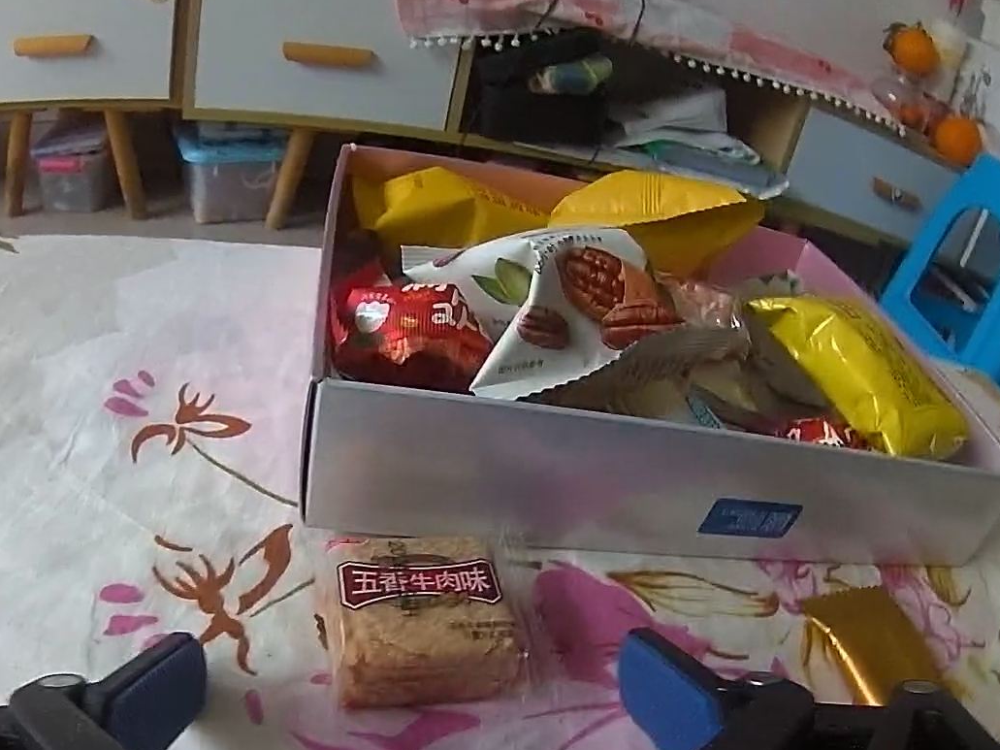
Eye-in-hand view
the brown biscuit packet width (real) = 4.2 centimeters.
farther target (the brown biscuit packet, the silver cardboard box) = The silver cardboard box.
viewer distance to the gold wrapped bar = 17.0 centimeters.
